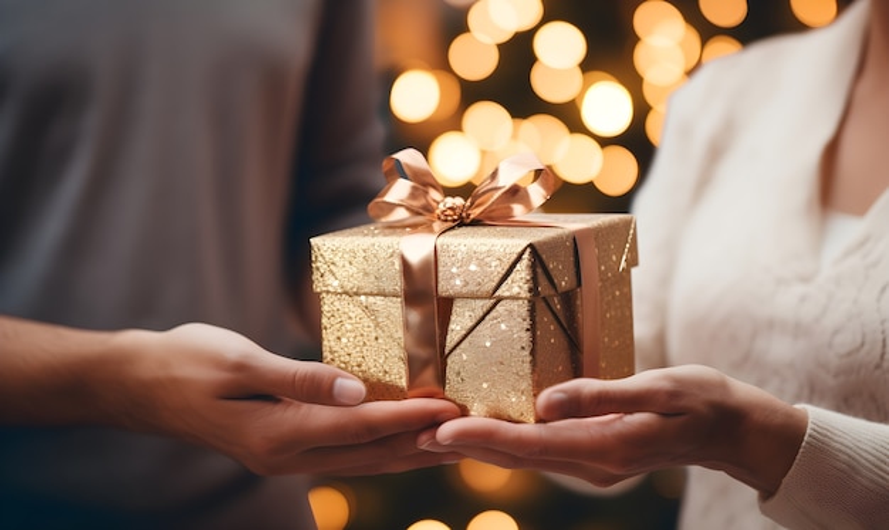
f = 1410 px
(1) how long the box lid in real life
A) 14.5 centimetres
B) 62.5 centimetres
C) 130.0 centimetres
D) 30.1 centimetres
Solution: A
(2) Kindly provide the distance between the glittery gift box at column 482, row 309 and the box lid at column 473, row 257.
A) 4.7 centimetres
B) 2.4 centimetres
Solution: B
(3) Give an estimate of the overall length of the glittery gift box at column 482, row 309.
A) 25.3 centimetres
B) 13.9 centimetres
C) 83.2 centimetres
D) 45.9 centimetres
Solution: B
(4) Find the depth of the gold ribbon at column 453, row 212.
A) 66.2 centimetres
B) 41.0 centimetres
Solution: A
